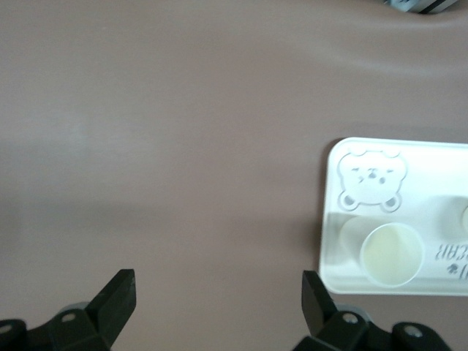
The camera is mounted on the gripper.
[request] Figure out whether the tray near [344, 234] lies left or right of the hand. Reply in plain English.
[reply] Right for the tray near [344, 234].
[request] If we only count the gripper's forward direction, how far is the tray near [344, 234] from the fingertips? Answer in centimetres. Reply in plain English.
[reply] 22.1 cm from the fingertips.
